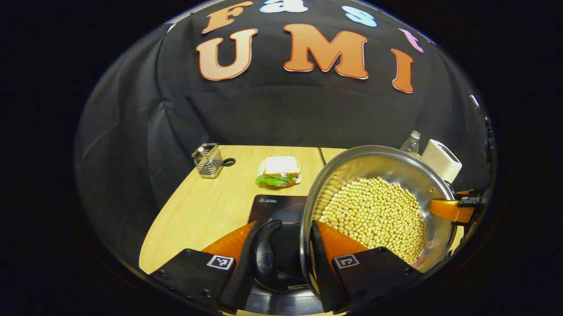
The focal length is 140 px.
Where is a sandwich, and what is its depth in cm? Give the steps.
Position in the image: (282, 171)
Opposite edges: (263, 171), (300, 171)
Span in pixels = 300 − 263 = 37 px
Actual span ≈ 10.9 cm
Distance from the camera = focal length × actual span / span in pixels = 140 × 10.9 / 37 = 41.2 cm
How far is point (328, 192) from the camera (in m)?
0.19
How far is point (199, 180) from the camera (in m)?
0.41
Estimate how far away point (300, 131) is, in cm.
56.4
